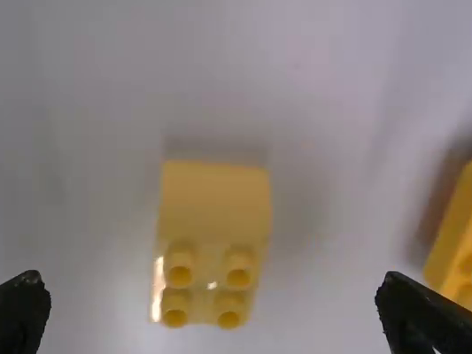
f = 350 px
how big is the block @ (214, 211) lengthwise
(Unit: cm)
It measures roughly 4.5 cm.
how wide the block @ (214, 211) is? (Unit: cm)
I'd put it at 3.0 cm.
